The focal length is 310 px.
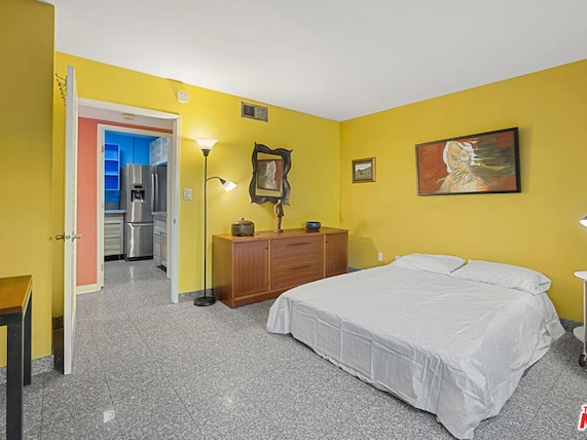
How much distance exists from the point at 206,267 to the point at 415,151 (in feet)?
9.88

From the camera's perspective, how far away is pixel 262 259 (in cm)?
358

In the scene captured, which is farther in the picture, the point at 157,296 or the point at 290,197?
the point at 290,197

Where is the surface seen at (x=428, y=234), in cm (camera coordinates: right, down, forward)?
(173, 19, 389)

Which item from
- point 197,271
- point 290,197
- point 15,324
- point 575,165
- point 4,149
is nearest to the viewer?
point 15,324

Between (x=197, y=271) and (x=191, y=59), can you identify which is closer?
(x=191, y=59)

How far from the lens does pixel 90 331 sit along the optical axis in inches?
110

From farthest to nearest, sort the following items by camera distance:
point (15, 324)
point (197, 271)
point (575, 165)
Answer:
point (197, 271) → point (575, 165) → point (15, 324)

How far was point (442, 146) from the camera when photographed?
3.64 metres

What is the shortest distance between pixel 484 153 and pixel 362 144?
5.83ft

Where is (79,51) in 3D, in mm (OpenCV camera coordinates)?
(-1922, -1512, 2793)

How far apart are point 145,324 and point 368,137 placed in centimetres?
375

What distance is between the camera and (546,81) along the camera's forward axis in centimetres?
290

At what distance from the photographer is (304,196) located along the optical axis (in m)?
4.61

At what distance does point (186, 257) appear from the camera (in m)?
3.59

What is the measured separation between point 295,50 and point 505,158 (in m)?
2.38

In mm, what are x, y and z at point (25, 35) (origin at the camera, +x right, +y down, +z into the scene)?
(-1772, -1220, 2060)

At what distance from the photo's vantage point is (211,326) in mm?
2929

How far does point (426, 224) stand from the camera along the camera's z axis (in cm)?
391

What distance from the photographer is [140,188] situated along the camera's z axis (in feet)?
19.4

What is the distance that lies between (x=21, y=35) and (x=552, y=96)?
170 inches

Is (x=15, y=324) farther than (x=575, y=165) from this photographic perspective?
No

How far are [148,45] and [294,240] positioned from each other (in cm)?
246
